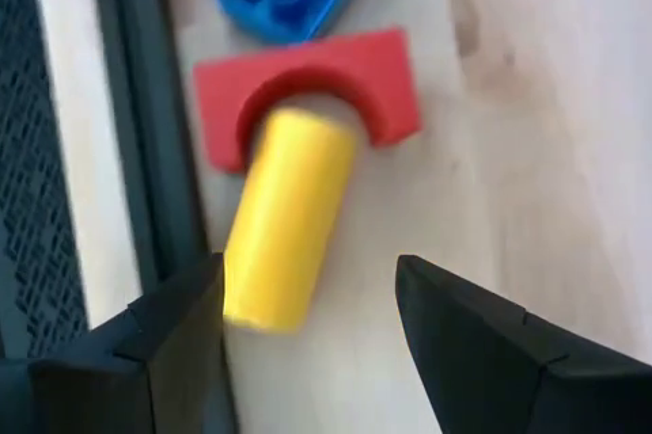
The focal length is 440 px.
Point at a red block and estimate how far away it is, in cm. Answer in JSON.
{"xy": [355, 67], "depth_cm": 12.3}
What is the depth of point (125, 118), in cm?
13.5
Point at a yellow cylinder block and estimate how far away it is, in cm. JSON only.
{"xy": [303, 156], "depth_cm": 12.2}
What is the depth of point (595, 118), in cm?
14.7
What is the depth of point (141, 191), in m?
0.14
